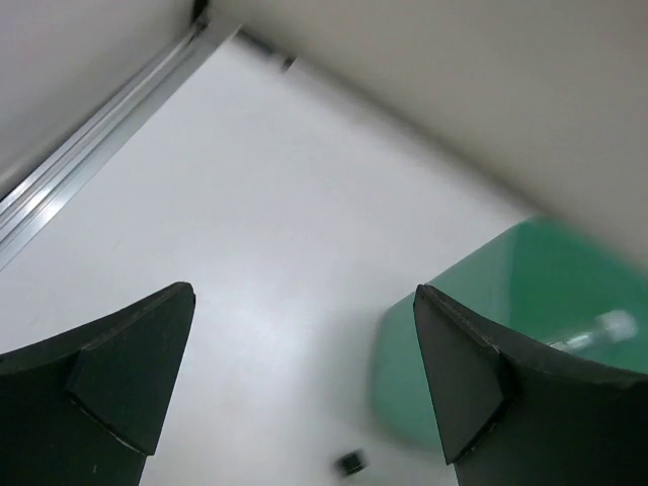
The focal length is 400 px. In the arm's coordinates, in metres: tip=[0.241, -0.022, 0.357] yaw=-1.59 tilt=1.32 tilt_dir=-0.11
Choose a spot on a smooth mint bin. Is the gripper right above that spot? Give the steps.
Smooth mint bin: at (541, 280)
Going straight down, the gripper lands at: (205, 377)
Offset right in the image: about 0.342 m
Offset up in the image: about 0.104 m
Image right, in the arm's axes = (cos(yaw), sin(yaw)) = (cos(-1.59), sin(-1.59)) = (-0.019, -1.000)
Image up, in the arm's axes = (-sin(yaw), cos(yaw)) = (1.000, -0.019)
Move = offset right * image right + offset up * image up = 0.342 * (-0.019, -1.000) + 0.104 * (1.000, -0.019) = (0.098, -0.344) m
New position = tip + move = (0.241, -0.022) + (0.098, -0.344) = (0.339, -0.366) m
Length of the move = sqrt(0.098^2 + (-0.344)^2) = 0.358 m
Lined up (within 0.02 m)? 0.358 >= 0.02, so no
